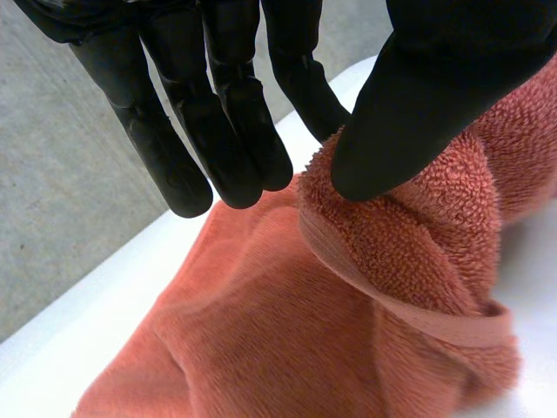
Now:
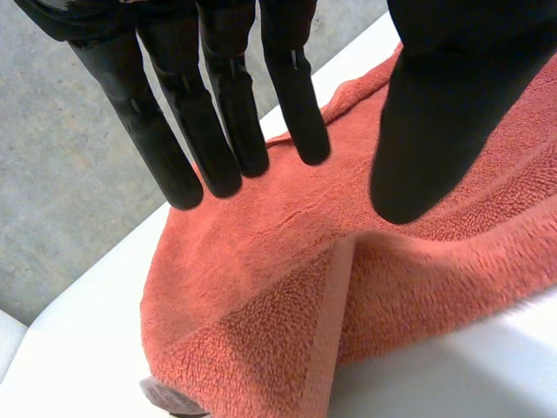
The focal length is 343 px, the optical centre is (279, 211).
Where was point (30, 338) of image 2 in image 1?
out of view
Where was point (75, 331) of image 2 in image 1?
out of view
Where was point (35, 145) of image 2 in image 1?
out of view
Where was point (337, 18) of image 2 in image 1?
hidden
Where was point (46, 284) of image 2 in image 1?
out of view
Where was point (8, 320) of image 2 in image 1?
out of view
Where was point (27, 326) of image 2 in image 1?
out of view
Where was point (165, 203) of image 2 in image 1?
[42, 313]
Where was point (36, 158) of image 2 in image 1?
out of view
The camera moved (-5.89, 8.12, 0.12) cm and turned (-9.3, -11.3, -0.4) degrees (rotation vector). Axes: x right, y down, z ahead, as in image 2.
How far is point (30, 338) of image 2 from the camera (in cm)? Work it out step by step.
In image 1: out of view, so can't triangulate
Estimated depth ≈ 49.8 cm
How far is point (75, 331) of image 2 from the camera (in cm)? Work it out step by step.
In image 1: out of view, so can't triangulate
Estimated depth ≈ 40.3 cm
